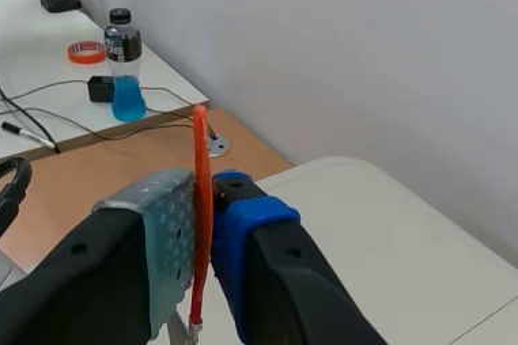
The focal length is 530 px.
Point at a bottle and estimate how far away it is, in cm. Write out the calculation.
Pixel: (124, 42)
Opposite edges: (119, 8), (131, 120)
Apparent size = √((131 − 119)² + (120 − 8)²) = 113 px
True size ≈ 22.5 cm
Distance = focal length × true size ÷ apparent size = 530 × 22.5 ÷ 113 = 105.5 cm
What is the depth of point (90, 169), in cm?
96.8
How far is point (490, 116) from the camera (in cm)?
64.7
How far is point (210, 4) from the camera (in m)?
1.070
